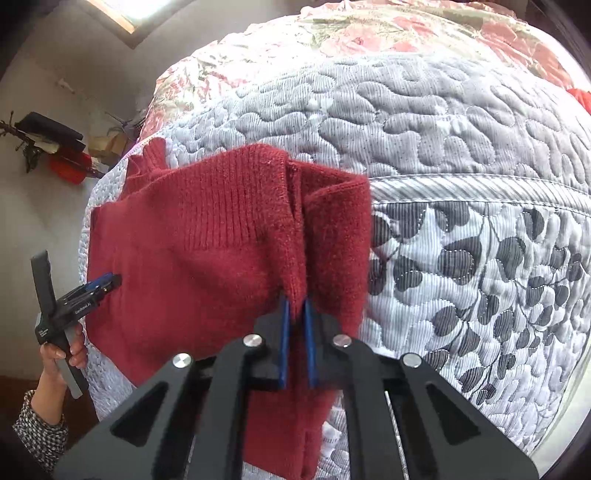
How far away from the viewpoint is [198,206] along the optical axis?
160 mm

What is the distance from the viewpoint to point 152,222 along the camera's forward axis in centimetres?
19.2

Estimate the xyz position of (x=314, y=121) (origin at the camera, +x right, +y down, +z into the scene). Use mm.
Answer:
(13, -87, 146)

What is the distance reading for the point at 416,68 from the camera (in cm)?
12.0

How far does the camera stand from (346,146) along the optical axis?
0.450ft

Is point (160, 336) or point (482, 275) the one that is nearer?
point (482, 275)

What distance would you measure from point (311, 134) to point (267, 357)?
14.1cm

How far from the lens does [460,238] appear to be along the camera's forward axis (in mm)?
108

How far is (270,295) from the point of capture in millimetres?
133

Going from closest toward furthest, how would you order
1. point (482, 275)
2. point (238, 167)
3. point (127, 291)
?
point (482, 275), point (238, 167), point (127, 291)

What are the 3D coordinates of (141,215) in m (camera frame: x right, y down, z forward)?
(-0.170, -0.029, 0.206)

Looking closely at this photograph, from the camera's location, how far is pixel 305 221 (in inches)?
4.93

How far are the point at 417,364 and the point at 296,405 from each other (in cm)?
10.5

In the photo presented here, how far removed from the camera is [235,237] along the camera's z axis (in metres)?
0.146

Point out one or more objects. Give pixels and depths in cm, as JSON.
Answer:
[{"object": "quilted bed", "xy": [462, 148], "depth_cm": 9.9}]

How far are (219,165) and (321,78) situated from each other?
0.110 metres

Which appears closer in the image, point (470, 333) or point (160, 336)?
point (470, 333)

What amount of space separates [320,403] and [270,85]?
0.858 feet
